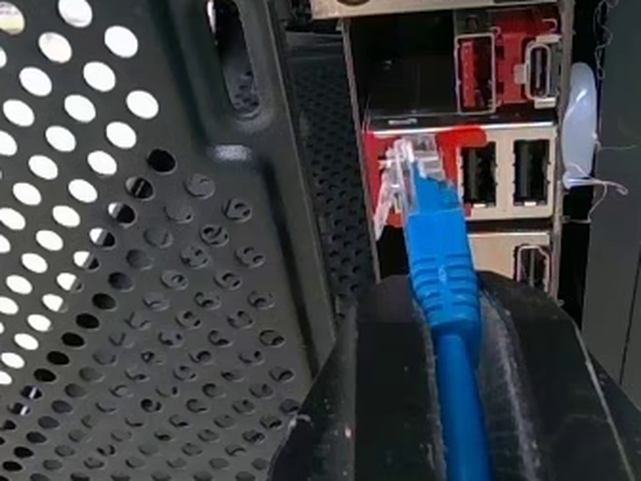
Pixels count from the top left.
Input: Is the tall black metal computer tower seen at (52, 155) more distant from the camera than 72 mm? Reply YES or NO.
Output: YES
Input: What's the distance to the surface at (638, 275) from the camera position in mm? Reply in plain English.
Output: The range from the camera to the surface at (638, 275) is 137 mm.
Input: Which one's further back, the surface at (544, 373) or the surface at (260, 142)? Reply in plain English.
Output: Of the pair the surface at (544, 373) and the surface at (260, 142), the one farther out is the surface at (260, 142).
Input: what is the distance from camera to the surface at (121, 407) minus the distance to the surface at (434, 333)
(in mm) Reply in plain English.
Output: From the camera, the surface at (121, 407) is more distant than the surface at (434, 333) by 92 mm.
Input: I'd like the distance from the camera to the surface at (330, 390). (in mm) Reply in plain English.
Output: The camera is separated from the surface at (330, 390) by 70 mm.
